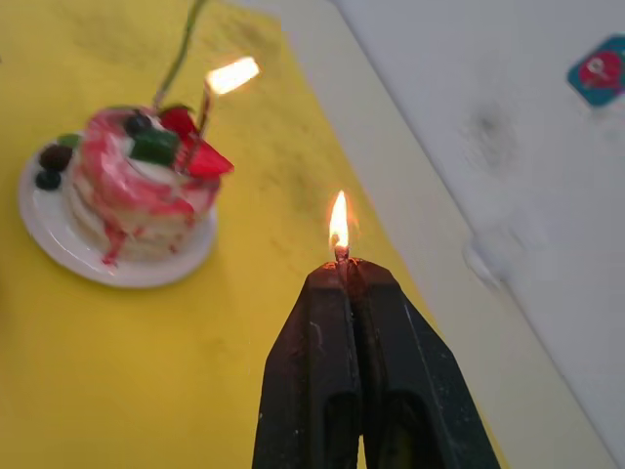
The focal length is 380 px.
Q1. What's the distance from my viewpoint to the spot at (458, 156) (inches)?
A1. 23.7 inches

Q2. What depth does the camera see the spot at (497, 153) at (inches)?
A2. 21.8 inches

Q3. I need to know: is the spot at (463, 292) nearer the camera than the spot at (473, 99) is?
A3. yes

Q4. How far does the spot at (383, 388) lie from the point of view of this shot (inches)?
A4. 2.4 inches

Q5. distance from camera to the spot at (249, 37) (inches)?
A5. 19.4 inches

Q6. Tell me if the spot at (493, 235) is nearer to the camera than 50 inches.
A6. yes

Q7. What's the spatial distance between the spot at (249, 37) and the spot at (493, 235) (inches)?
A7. 17.4 inches

